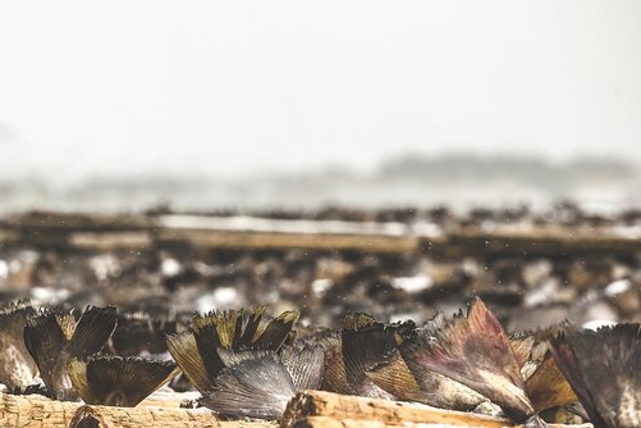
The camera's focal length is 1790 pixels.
From the viewpoint of this photo, the horizontal wooden log at pixel [393, 411] is 252 centimetres away.
